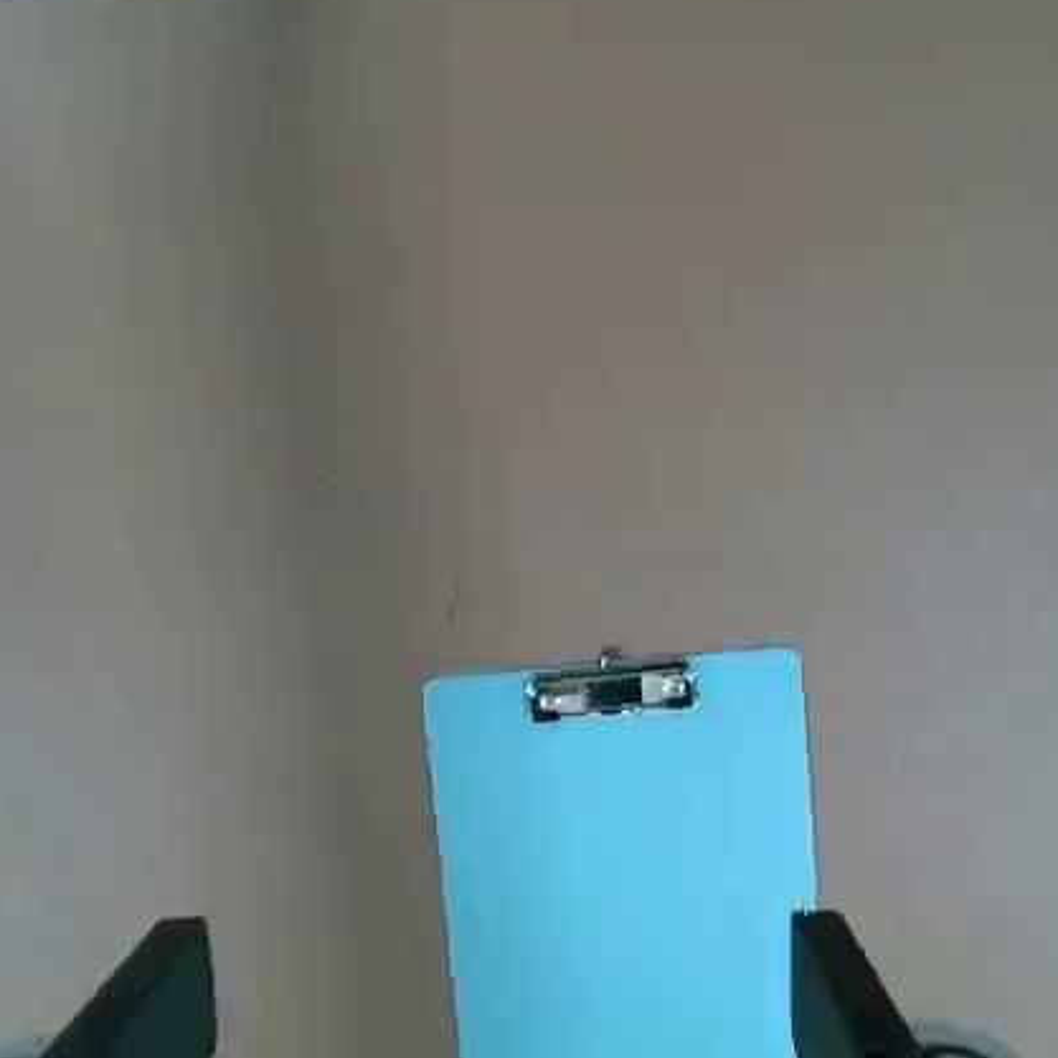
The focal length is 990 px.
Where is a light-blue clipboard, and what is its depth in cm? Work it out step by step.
Position in the image: (627, 929)
Opposite edges: (448, 925), (815, 894)
Size in the image = √((815 − 448)² + (925 − 894)²) = 368 px
True size ≈ 21.9 cm
Distance from the camera = focal length × true size / size in the image = 990 × 21.9 / 368 = 58.9 cm
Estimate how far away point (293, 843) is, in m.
0.582
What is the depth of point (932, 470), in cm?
56.6
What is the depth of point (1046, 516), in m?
0.566
